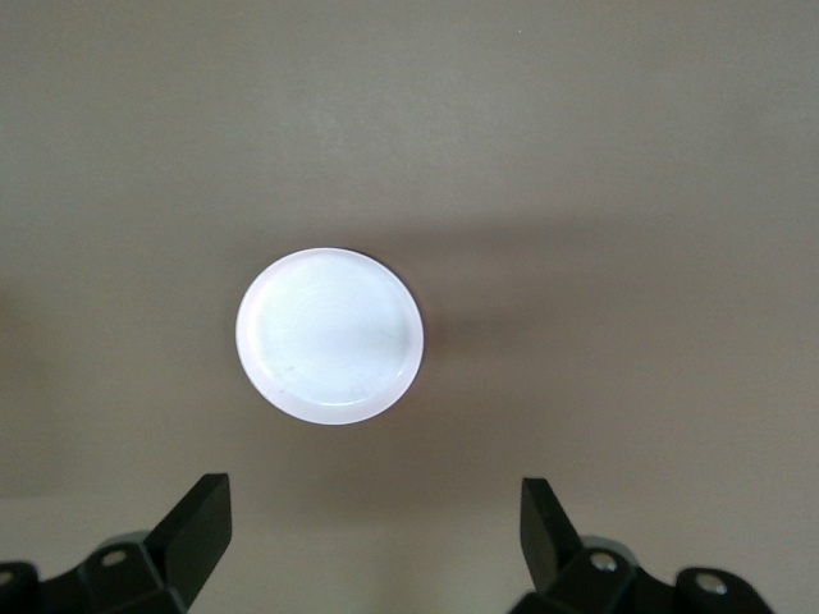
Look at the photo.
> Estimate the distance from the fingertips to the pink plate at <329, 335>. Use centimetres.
Approximately 35.3 cm
